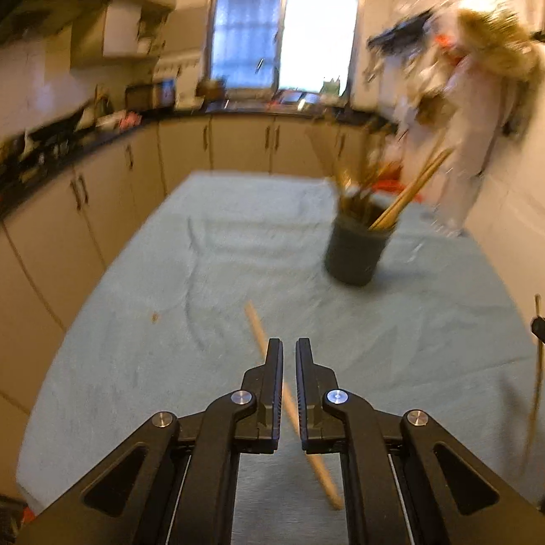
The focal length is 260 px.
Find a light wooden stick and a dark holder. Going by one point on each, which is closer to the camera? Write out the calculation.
Light wooden stick: pixel (315, 460), depth ≈ 18.0 cm
Dark holder: pixel (355, 248), depth ≈ 30.3 cm
Compare the depths: 18.0 < 30.3
Closer: light wooden stick
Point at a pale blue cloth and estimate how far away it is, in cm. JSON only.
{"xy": [434, 337], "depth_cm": 29.2}
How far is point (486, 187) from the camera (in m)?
0.572
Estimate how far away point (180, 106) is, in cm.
124.2
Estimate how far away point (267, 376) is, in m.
0.089
